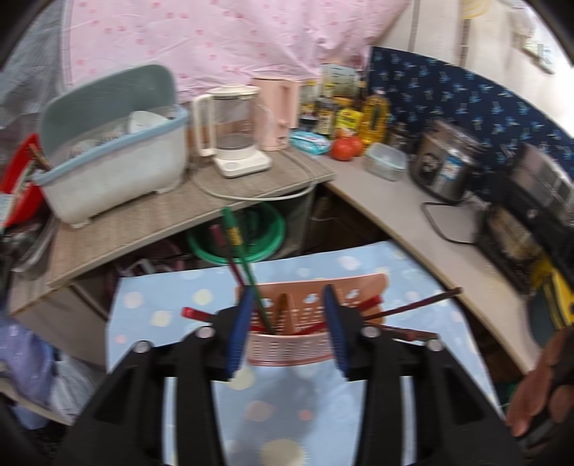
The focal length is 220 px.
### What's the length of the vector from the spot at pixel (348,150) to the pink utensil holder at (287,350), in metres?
0.677 m

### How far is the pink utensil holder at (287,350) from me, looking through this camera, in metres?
It's 0.237 m away.

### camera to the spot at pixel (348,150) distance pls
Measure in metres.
Maybe 0.717 m.

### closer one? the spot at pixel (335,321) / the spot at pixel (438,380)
The spot at pixel (438,380) is in front.

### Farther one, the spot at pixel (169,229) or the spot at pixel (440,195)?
The spot at pixel (440,195), I'd say.

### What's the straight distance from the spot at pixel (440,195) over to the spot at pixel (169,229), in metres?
About 0.803 m.

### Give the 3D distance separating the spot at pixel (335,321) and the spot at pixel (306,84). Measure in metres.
~0.991 m

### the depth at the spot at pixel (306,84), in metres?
Maybe 0.802 m.

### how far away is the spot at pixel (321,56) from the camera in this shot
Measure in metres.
Roughly 0.751 m from the viewpoint.

